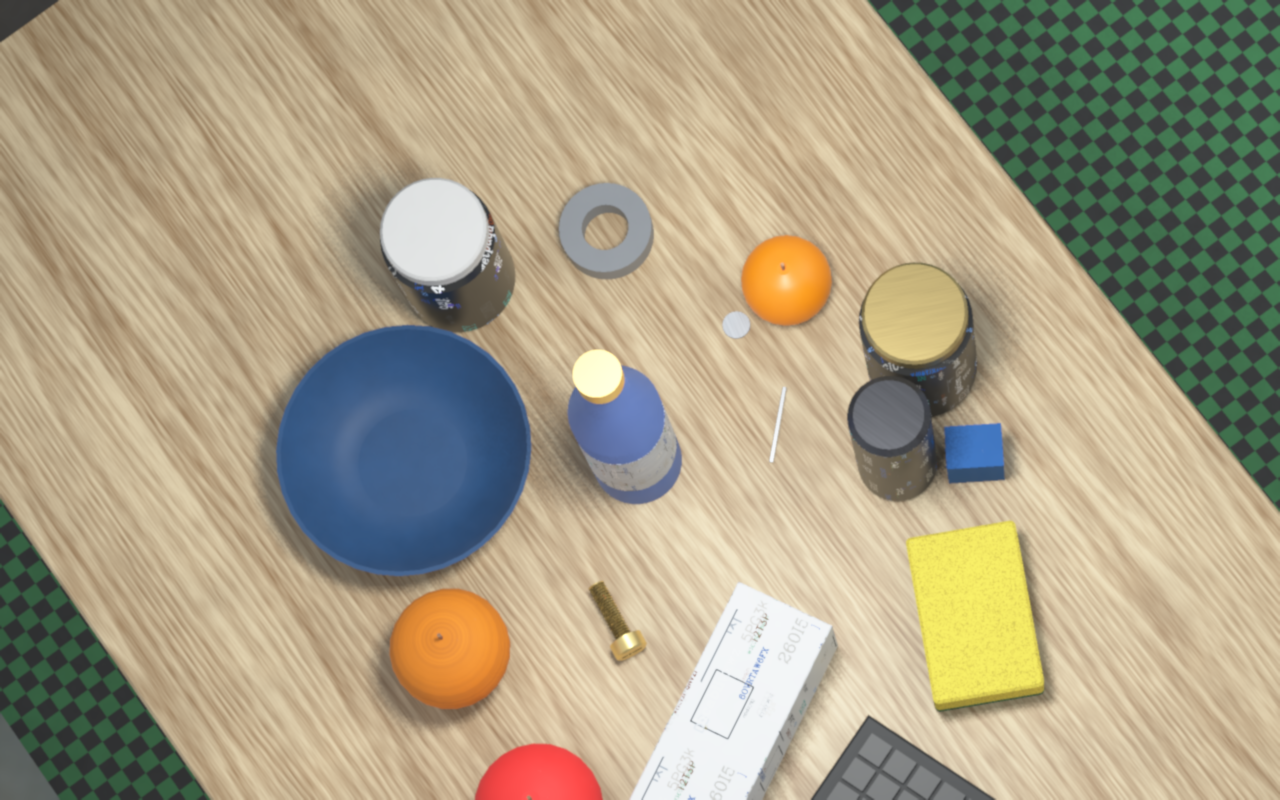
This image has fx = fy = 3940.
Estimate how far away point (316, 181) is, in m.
2.714
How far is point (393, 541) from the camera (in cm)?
263.4
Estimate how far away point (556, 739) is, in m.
2.600
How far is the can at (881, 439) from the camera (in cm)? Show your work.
Physical size ≈ 5.2 cm
Edge pixels: (852, 445), (933, 431)
Size in the image = √((933 - 852)² + (445 - 431)²) = 82 px
Depth = focal length · physical size / size in the image = 3940 · 5.2 / 82 = 249.9 cm
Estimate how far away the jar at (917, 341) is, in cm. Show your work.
Physical size ≈ 8.7 cm
Edge pixels: (910, 263), (923, 392)
Size in the image = √((923 - 910)² + (392 - 263)²) = 130 px
Depth = focal length · physical size / size in the image = 3940 · 8.7 / 130 = 263.7 cm
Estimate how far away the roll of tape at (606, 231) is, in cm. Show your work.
Physical size ≈ 6.7 cm
Edge pixels: (585, 188), (627, 273)
Size in the image = √((627 - 585)² + (273 - 188)²) = 95 px
Depth = focal length · physical size / size in the image = 3940 · 6.7 / 95 = 277.9 cm
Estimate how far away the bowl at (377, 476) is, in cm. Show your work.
Physical size ≈ 17.1 cm
Edge pixels: (313, 541), (494, 359)
Size in the image = √((494 - 313)² + (541 - 359)²) = 257 px
Depth = focal length · physical size / size in the image = 3940 · 17.1 / 257 = 262.2 cm
